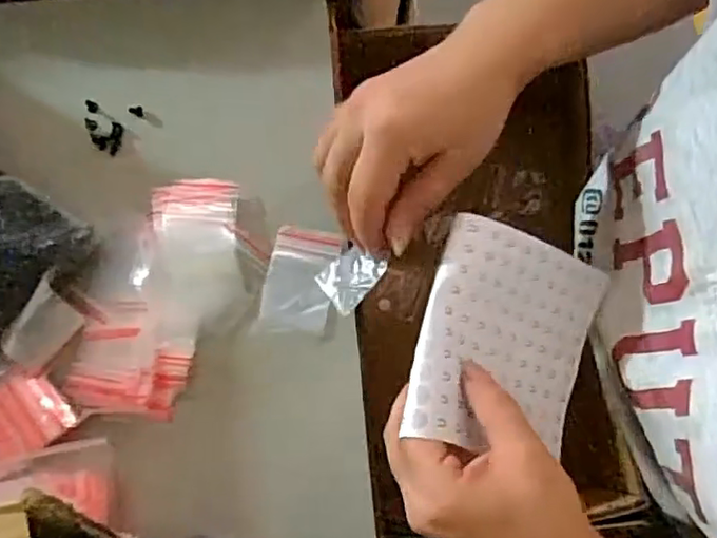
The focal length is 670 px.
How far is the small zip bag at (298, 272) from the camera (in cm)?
40.5
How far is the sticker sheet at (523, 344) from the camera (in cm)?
37.3
